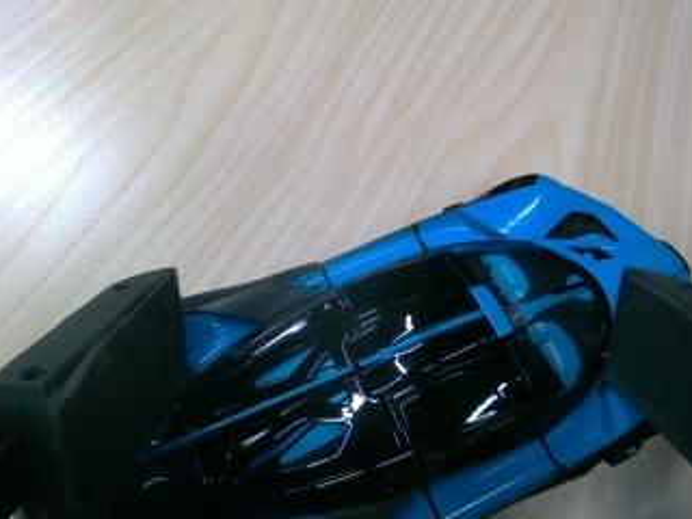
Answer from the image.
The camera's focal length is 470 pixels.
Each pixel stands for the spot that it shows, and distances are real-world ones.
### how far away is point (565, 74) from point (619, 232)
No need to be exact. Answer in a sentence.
distance from point (619, 232) to point (565, 74) is roughly 4 in

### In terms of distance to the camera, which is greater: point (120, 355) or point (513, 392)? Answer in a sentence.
Out of point (120, 355) and point (513, 392), the one further from the camera is point (513, 392).

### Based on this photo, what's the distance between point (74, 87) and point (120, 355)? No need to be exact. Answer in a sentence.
Measured point to point, point (74, 87) and point (120, 355) are 6 in apart.

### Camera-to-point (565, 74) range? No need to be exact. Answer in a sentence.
From where the picture was taken, point (565, 74) is about 7 in away.

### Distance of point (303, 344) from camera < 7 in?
Yes.

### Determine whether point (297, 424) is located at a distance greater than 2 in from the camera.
Yes.

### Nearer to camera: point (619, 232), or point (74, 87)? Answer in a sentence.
Out of point (619, 232) and point (74, 87), closest to the camera is point (619, 232).

